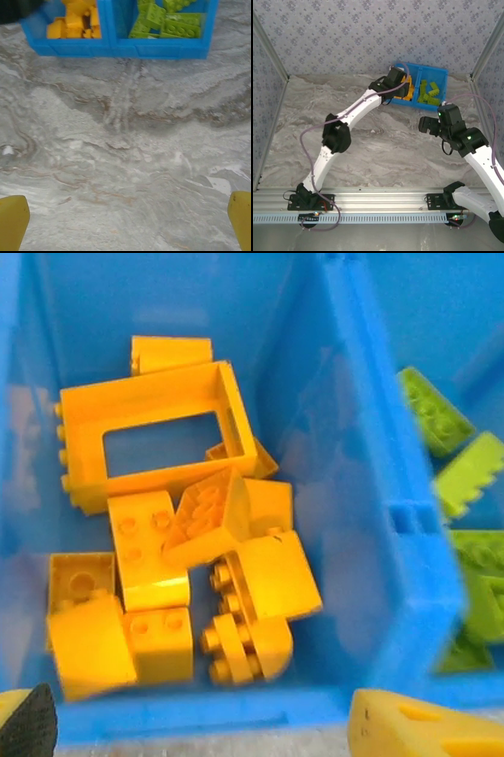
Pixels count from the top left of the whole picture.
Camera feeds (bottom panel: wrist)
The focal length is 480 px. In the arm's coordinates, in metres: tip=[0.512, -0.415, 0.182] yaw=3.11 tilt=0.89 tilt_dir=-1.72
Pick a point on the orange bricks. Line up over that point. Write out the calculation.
Orange bricks: at (162, 550)
Going straight down, the gripper lands at: (160, 738)
Offset right in the image ≈ -0.002 m
Offset up in the image ≈ 0.081 m
Image right, in the arm's axes = (cos(yaw), sin(yaw)) = (cos(3.11), sin(3.11)) = (-1.000, 0.032)
Image up, in the arm's axes = (-sin(yaw), cos(yaw)) = (-0.032, -1.000)
Move = offset right × image right + offset up × image up = -0.002 × (-1.000, 0.032) + 0.081 × (-0.032, -1.000) = (-0.001, -0.081) m
New position = tip + move = (0.512, -0.415) + (-0.001, -0.081) = (0.511, -0.496) m
Distance to move = √((-0.001)² + (-0.081)²) = 0.081 m
Lined up before moving (within 0.02 m)? 0.081 ≥ 0.02, so no
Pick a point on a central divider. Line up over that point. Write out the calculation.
Central divider: at (368, 490)
Going straight down, the gripper lands at: (160, 738)
Offset right in the image ≈ 0.071 m
Offset up in the image ≈ 0.084 m
Image right, in the arm's axes = (cos(yaw), sin(yaw)) = (cos(3.11), sin(3.11)) = (-1.000, 0.032)
Image up, in the arm's axes = (-sin(yaw), cos(yaw)) = (-0.032, -1.000)
Move = offset right × image right + offset up × image up = 0.071 × (-1.000, 0.032) + 0.084 × (-0.032, -1.000) = (-0.074, -0.082) m
New position = tip + move = (0.512, -0.415) + (-0.074, -0.082) = (0.438, -0.497) m
Distance to move = √((-0.074)² + (-0.082)²) = 0.110 m
Lined up before moving (within 0.02 m)? 0.110 ≥ 0.02, so no
